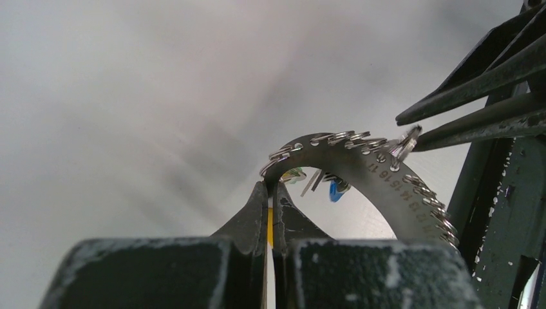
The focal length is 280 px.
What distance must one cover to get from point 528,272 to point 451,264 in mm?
332

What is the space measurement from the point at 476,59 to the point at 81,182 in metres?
0.298

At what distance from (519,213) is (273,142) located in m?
0.259

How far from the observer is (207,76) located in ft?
0.947

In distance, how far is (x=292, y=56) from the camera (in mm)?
309

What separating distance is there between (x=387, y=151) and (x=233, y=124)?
17.7cm

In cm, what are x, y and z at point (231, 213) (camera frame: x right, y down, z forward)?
(-3.9, 5.1, 24.8)

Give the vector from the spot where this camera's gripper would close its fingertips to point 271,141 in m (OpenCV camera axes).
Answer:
(-0.002, -0.032, 0.125)

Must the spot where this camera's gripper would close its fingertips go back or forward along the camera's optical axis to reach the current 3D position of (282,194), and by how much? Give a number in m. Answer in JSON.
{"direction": "back", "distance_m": 0.027}

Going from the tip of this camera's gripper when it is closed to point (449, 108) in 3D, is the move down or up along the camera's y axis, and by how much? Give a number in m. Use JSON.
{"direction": "up", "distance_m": 0.038}

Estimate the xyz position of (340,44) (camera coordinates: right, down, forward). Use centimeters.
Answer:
(7.6, -13.1, 32.2)

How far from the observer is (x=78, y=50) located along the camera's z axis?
281 millimetres

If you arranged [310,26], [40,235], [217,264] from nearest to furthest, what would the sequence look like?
1. [217,264]
2. [40,235]
3. [310,26]

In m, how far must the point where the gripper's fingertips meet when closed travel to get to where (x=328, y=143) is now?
0.040

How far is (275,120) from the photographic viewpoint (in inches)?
11.10

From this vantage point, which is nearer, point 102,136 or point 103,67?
point 102,136

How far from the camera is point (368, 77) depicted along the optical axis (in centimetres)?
31.2

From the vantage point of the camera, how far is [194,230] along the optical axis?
0.240 m

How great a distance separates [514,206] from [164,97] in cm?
37.2

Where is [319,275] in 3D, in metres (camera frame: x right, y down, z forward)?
(0.005, 0.013, 0.031)

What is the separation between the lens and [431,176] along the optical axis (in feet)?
0.930

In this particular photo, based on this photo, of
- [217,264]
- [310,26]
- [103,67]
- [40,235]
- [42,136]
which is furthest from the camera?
[310,26]

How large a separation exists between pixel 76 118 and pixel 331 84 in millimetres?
256

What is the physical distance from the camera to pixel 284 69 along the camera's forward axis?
0.302 meters

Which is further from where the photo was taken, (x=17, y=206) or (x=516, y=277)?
(x=516, y=277)

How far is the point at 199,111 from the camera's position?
0.276m

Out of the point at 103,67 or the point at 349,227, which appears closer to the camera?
the point at 349,227
